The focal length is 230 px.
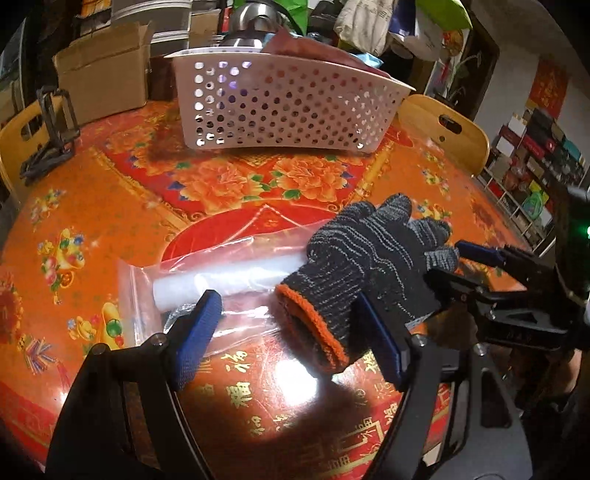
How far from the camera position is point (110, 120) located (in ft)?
1.026

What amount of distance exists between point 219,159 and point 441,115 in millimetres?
843

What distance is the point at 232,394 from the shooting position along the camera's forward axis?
10.2 cm

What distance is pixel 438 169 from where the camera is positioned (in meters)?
0.354

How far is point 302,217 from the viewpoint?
20.3 centimetres

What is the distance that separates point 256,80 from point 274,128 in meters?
0.063

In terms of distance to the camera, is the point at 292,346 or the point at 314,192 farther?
the point at 314,192

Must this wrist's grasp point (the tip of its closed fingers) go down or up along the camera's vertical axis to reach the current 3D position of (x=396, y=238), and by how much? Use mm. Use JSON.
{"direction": "up", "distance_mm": 31}

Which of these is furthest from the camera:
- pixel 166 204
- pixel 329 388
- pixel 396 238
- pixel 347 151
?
pixel 347 151

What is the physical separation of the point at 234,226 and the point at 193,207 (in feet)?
0.148

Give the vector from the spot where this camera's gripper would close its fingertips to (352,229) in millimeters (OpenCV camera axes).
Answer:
(46, -37, 29)

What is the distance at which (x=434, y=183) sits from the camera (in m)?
0.308

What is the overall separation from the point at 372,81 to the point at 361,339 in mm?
255

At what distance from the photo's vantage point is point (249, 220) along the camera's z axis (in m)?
0.191

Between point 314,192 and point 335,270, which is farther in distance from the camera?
point 314,192

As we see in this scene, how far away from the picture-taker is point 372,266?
140mm

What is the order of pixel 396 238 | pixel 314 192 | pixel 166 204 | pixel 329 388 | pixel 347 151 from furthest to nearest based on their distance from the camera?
pixel 347 151 → pixel 314 192 → pixel 166 204 → pixel 396 238 → pixel 329 388

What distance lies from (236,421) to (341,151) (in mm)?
325

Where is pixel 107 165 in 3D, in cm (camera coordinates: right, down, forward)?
(-23.7, -8.8, 21.5)

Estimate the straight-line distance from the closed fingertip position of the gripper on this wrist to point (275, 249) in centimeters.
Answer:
4.9

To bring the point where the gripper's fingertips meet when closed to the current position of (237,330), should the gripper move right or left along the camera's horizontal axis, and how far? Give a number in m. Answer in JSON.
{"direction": "left", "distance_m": 0.031}

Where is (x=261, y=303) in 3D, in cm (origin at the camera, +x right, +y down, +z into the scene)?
(-1.7, 4.3, 13.3)

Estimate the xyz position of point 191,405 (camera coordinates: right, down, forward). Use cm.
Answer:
(-5.6, 9.8, 9.2)

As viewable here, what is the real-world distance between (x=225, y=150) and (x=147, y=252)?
164mm

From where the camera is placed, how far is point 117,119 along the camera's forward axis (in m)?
0.316

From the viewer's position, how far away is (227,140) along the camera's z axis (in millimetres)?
236

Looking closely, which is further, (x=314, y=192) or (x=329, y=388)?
(x=314, y=192)
